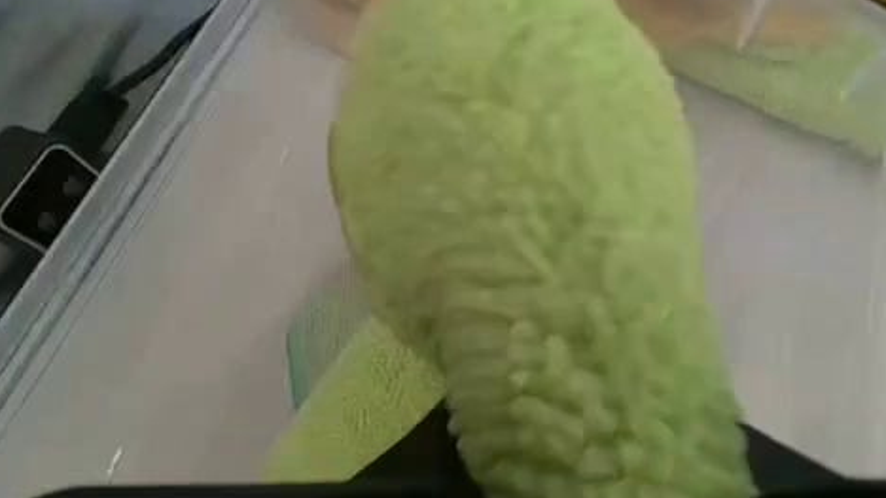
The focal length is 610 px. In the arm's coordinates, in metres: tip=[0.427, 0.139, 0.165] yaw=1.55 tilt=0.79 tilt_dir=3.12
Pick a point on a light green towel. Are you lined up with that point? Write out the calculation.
Light green towel: pixel (531, 250)
Where the gripper would land if it went straight down: (561, 355)
Error right in the picture ≈ -0.007 m
Error up in the picture ≈ 0.002 m
Picture right, in the arm's axes = (cos(yaw), sin(yaw)) = (cos(1.55), sin(1.55)) = (0.021, 1.000)
Picture up, in the arm's axes = (-sin(yaw), cos(yaw)) = (-1.000, 0.021)
Move = error right × picture right + error up × picture up = -0.007 × (0.021, 1.000) + 0.002 × (-1.000, 0.021) = (-0.002, -0.007) m
Goal = tip + move = (0.427, 0.139) + (-0.002, -0.007) = (0.425, 0.132) m
Distance to move = √((-0.002)² + (-0.007)²) = 0.007 m
Lined up (within 0.02 m)? 0.007 < 0.02, so yes
